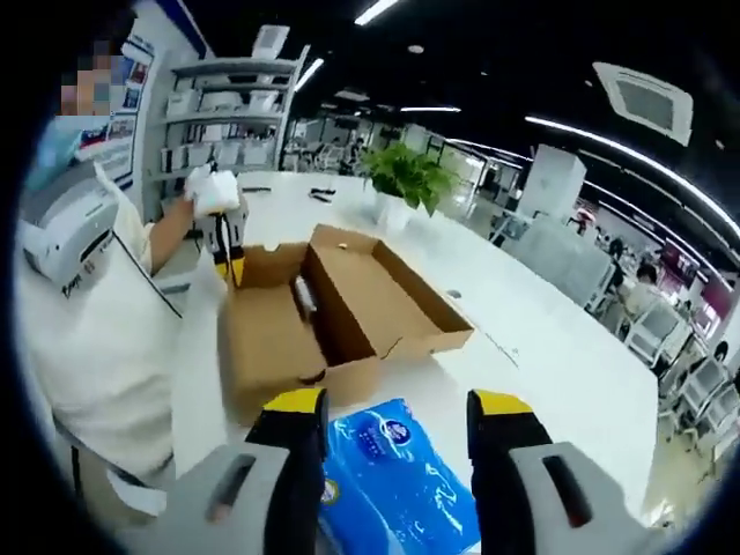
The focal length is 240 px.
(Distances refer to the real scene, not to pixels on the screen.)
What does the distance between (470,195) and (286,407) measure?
5.85 meters

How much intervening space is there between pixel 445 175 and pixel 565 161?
5.10m

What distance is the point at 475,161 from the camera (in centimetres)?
508.5

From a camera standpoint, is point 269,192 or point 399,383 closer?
point 399,383

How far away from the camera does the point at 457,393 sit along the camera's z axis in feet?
1.11

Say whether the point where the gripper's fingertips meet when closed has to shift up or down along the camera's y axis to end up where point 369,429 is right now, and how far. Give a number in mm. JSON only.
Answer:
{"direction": "down", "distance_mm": 45}

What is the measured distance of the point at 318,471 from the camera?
0.225ft

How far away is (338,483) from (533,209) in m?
5.85

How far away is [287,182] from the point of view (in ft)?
4.30

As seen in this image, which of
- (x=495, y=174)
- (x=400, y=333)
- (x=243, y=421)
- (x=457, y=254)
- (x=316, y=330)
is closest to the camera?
(x=243, y=421)

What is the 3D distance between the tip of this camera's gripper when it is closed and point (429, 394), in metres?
0.23

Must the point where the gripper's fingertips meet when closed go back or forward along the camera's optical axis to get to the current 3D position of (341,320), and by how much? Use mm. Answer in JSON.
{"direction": "forward", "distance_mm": 201}

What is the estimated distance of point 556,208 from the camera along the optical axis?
4.17 meters

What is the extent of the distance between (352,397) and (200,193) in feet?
1.14

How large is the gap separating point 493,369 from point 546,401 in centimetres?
12.9

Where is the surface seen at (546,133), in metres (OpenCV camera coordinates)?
(3.114, -2.969, 3.455)

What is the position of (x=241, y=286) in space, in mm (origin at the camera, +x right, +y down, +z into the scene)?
(-291, 8, 412)

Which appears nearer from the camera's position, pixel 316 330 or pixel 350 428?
pixel 350 428

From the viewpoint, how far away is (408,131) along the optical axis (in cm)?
505.2

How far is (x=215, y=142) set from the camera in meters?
1.69

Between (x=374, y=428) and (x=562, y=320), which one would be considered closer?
(x=374, y=428)

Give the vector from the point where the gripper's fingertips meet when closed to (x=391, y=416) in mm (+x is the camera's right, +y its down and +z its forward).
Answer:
(-11, 42, 30)

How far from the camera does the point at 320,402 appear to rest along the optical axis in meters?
0.09

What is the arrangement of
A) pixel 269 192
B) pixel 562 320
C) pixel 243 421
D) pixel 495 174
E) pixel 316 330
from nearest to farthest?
pixel 243 421, pixel 316 330, pixel 562 320, pixel 269 192, pixel 495 174

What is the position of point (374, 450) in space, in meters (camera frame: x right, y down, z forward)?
(-0.011, 0.110, 0.131)

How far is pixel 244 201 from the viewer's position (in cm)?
35.6

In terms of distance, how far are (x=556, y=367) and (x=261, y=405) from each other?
557 mm
